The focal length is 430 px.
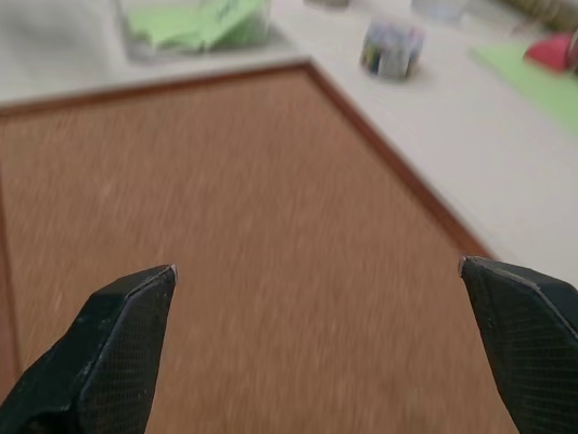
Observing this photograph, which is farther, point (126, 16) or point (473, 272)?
point (126, 16)

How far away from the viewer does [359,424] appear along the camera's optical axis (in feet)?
0.639

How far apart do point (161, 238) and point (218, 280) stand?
0.044 meters

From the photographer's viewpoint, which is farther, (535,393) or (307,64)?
(307,64)

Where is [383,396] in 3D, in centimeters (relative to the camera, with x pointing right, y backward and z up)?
(4.6, -20.5, -8.7)

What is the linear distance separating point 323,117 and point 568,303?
0.296 metres

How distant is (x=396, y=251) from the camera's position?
0.267 m

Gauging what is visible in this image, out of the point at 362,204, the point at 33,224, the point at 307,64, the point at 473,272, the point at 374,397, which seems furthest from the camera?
the point at 307,64

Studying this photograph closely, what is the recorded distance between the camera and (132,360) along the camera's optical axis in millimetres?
73

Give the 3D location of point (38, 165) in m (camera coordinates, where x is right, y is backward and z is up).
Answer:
(-0.163, -0.274, 0.034)

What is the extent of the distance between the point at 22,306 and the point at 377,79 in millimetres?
359

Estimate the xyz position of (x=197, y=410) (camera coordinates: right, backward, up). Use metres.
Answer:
(-0.041, -0.187, -0.087)

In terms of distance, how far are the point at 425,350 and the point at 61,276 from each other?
19.7 centimetres

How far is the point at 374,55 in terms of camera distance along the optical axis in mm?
424

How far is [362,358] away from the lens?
0.217 meters

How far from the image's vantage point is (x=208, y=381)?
197 millimetres

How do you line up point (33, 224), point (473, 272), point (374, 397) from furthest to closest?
point (33, 224), point (374, 397), point (473, 272)

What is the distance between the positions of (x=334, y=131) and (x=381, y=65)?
131mm

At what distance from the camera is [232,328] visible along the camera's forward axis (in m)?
0.217

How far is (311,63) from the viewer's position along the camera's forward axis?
0.406 m

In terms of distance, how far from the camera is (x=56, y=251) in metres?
0.232

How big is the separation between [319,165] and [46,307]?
194mm

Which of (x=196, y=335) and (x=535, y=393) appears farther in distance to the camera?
(x=196, y=335)
